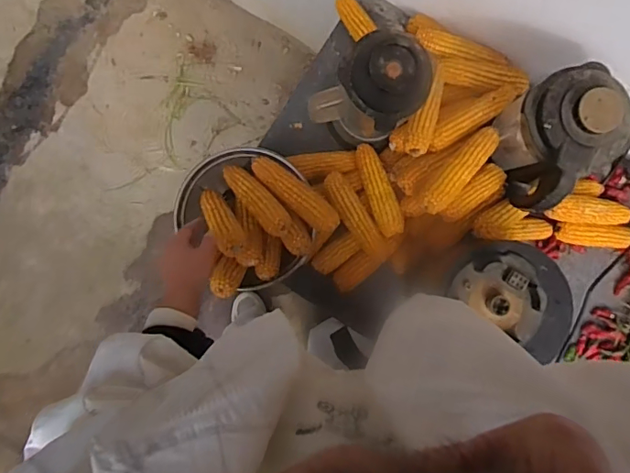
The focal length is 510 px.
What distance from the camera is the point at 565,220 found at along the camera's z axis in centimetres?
88.6

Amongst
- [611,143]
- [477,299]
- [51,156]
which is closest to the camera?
[611,143]

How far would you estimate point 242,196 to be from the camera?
0.822 meters

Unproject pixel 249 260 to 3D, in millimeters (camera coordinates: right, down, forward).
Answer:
(-101, 37, 787)

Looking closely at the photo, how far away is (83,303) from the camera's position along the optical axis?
4.630 feet

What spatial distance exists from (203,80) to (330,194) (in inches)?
29.97

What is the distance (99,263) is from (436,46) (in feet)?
3.444

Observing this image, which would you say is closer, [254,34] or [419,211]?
[419,211]

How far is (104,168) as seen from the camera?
1.404 m

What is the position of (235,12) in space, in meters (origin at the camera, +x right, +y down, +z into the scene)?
(-0.220, -0.623, 1.418)

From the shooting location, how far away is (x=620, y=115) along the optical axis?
666mm

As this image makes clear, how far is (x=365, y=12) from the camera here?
0.911 meters

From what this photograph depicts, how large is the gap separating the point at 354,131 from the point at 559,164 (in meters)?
0.323

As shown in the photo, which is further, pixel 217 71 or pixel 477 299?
pixel 217 71

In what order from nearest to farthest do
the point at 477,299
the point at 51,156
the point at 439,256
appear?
the point at 477,299
the point at 439,256
the point at 51,156

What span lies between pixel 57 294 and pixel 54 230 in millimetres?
176

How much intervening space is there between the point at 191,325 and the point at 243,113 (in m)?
0.979

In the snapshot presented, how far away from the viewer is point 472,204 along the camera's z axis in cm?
82.7

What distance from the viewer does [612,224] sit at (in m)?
0.894

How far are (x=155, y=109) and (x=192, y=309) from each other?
3.266 ft

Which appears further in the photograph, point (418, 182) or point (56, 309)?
point (56, 309)

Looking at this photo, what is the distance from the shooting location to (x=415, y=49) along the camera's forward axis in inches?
26.80

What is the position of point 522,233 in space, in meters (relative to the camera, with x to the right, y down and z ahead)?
(0.371, -0.006, 0.911)
